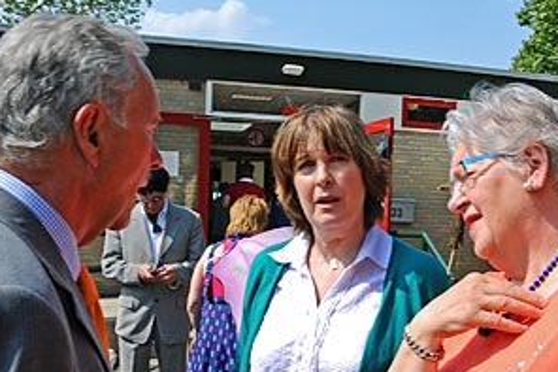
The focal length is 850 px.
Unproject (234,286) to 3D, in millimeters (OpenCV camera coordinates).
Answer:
(-186, 423, 3578)

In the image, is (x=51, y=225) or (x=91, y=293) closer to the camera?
(x=51, y=225)

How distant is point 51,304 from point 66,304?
9cm

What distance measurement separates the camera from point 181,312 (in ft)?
22.0

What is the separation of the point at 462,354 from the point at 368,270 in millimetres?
782

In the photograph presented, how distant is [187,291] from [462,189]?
4820mm

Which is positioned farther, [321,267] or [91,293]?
[321,267]

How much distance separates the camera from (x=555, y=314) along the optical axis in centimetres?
182

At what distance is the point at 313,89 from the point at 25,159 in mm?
13783

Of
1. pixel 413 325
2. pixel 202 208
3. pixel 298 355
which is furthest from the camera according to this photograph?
pixel 202 208

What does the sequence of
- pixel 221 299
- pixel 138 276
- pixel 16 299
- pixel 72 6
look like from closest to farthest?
pixel 16 299, pixel 221 299, pixel 138 276, pixel 72 6

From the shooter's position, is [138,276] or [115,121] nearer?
[115,121]

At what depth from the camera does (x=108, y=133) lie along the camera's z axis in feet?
5.78

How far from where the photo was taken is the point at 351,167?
9.54 feet

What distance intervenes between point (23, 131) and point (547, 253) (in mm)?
1216

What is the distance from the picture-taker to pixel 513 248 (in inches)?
81.2

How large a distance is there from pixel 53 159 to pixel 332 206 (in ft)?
4.25

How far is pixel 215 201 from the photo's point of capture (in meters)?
15.7

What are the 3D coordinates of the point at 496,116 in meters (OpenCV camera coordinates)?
(0.55, -0.18, 2.11)

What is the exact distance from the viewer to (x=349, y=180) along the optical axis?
2883 mm

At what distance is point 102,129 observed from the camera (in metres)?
1.75

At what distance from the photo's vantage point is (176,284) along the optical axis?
262 inches

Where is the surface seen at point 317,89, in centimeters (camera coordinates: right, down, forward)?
(71, -172, 1541)
